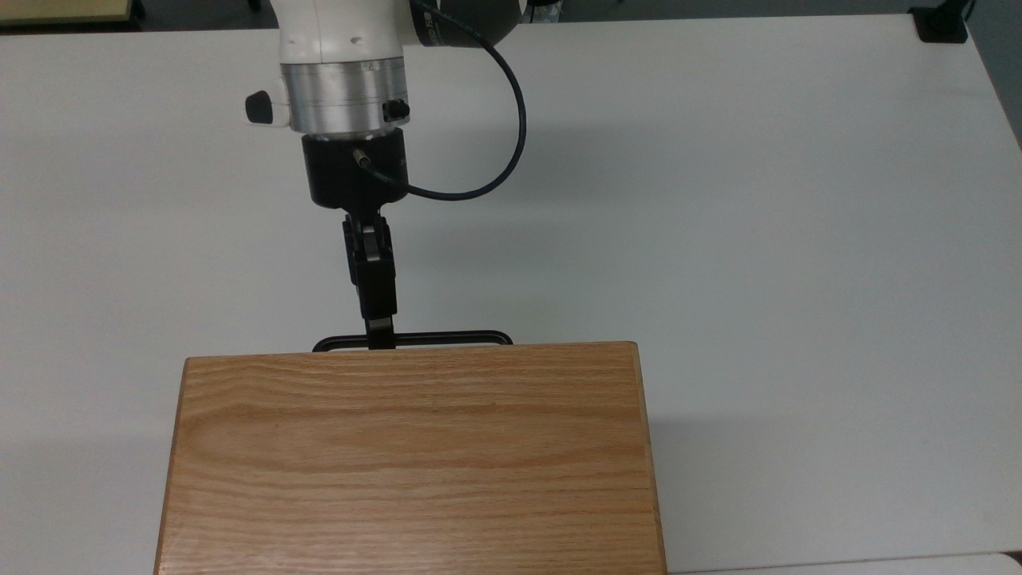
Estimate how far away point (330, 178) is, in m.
0.52
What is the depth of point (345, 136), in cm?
50.9
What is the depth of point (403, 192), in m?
0.54
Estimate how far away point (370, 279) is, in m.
0.53
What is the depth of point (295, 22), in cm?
47.9
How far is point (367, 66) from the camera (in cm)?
48.6
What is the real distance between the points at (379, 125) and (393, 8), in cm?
8.2
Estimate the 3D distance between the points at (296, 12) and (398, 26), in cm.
10.3
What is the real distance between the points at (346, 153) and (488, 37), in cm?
15.6
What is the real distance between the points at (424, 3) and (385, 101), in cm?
9.6
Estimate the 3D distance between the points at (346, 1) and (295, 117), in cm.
8.9
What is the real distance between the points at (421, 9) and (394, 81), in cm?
7.7
